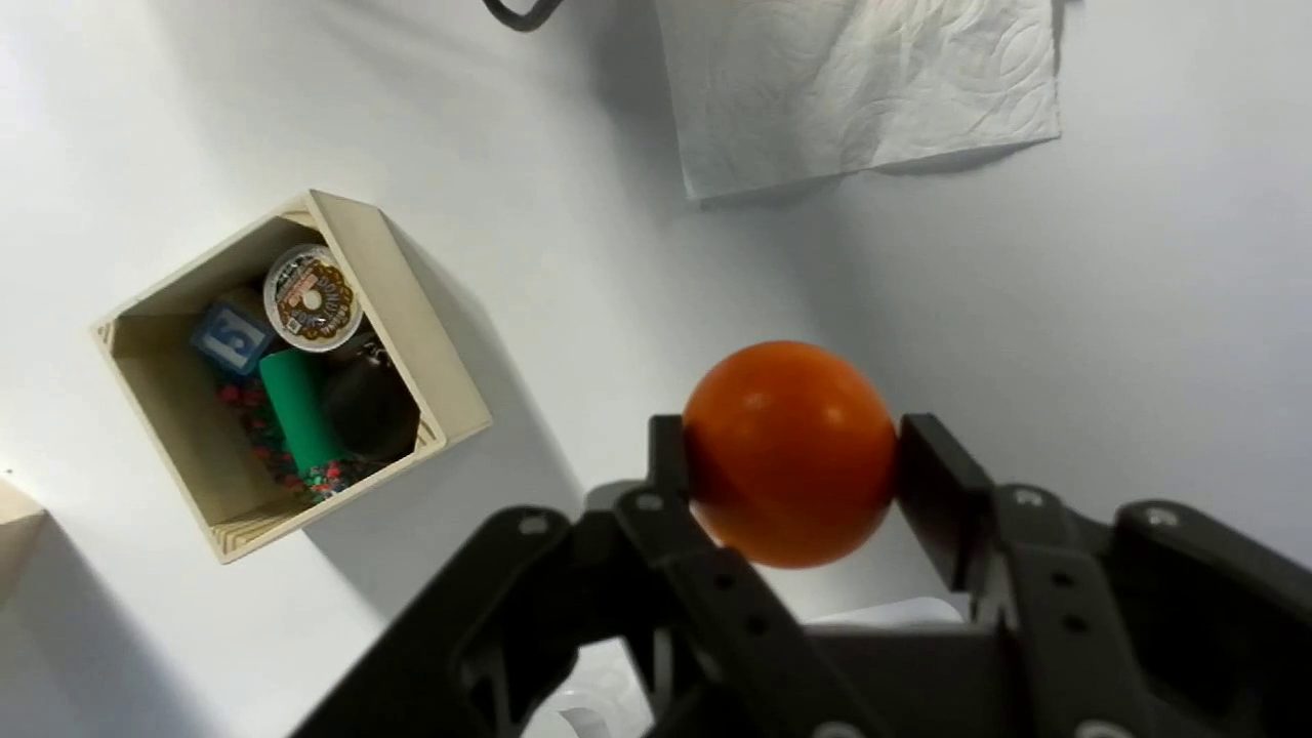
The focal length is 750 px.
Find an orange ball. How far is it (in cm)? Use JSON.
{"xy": [790, 434], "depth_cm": 14.9}
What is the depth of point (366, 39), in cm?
38.7
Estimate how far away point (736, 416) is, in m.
0.152
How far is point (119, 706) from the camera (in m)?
0.449
